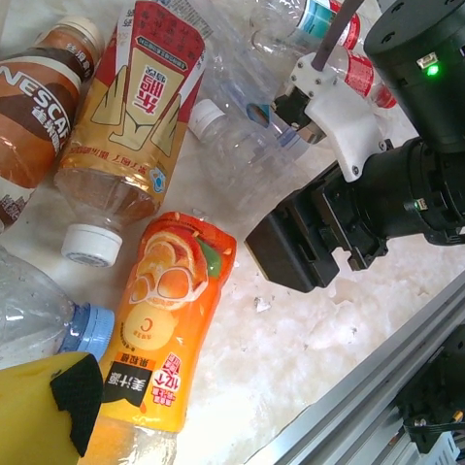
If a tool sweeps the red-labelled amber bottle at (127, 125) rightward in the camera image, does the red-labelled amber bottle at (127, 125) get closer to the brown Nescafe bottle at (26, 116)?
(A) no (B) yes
A
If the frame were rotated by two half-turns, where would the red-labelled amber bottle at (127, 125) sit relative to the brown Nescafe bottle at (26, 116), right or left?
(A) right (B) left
A
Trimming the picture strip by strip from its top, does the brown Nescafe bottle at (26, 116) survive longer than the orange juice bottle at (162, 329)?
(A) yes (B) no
B
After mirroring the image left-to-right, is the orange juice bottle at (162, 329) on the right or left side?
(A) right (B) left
A
